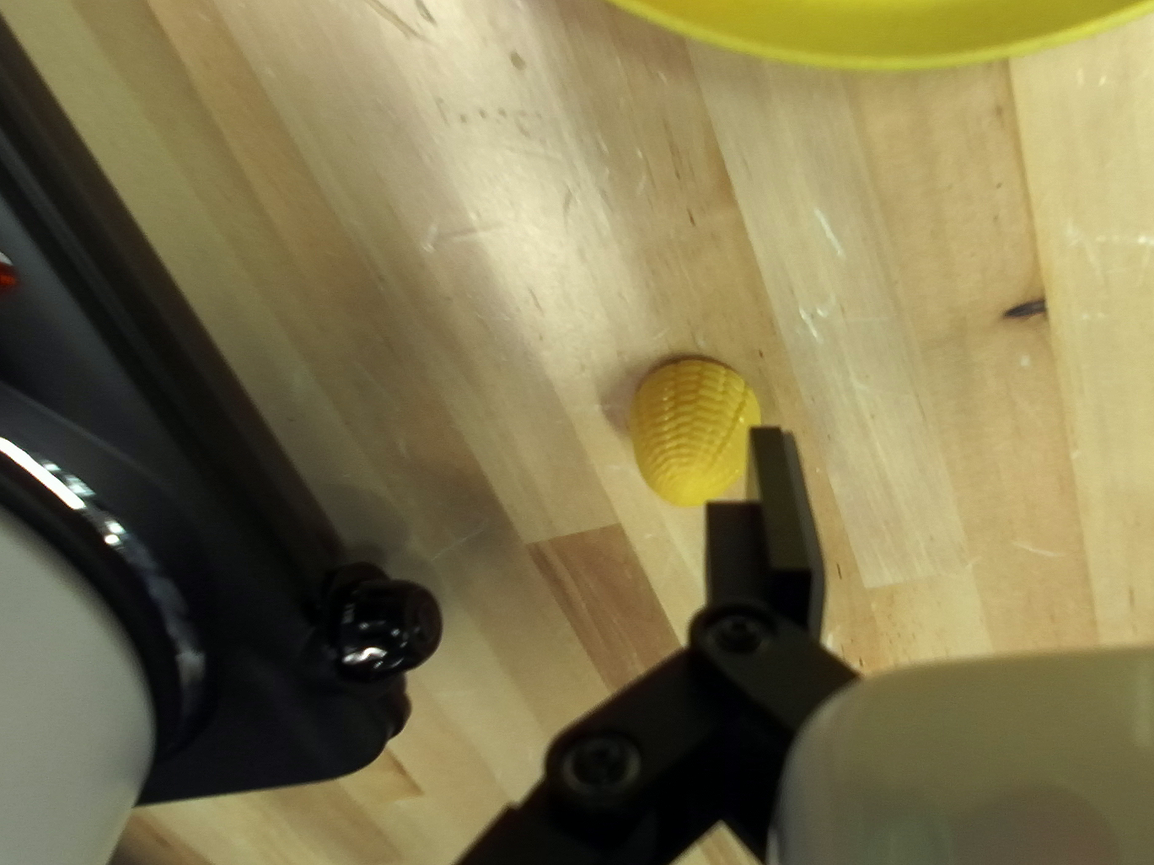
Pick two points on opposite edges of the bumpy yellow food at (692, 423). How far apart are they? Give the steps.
True size ~ 4.3 cm
Edge pixels: (668, 502), (712, 359)
Apparent size = sqrt((712 - 668)**2 + (502 - 359)**2) = 150 px
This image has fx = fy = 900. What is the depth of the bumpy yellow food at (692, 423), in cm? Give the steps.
Depth = focal length * true size / apparent size = 900 * 4.3 / 150 = 25.8 cm
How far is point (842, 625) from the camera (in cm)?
31.5
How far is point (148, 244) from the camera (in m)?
0.25
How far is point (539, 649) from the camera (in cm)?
33.5
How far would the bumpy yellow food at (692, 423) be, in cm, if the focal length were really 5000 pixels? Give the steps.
Depth = focal length * true size / apparent size = 5000 * 4.3 / 150 = 143.3 cm
